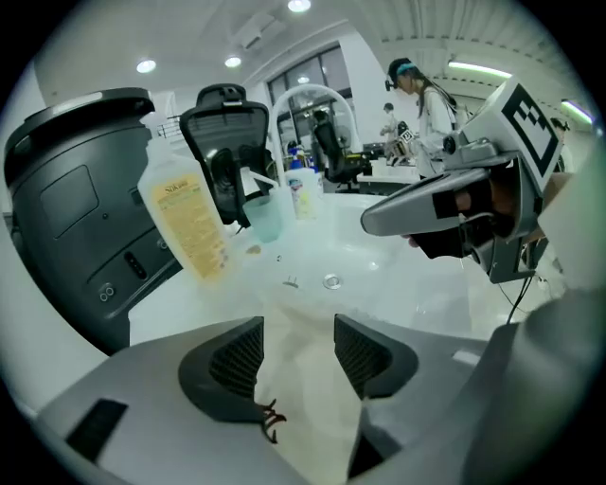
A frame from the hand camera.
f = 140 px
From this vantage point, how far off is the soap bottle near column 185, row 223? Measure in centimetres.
Roughly 17.3 centimetres

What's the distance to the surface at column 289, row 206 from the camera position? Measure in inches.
Roughly 14.2 inches

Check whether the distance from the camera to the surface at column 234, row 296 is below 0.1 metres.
Nope

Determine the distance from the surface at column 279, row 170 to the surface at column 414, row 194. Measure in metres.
Roughly 0.318 metres

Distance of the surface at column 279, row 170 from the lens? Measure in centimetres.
Roughly 32.6 centimetres

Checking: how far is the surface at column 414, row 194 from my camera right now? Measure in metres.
Roughly 0.075 metres

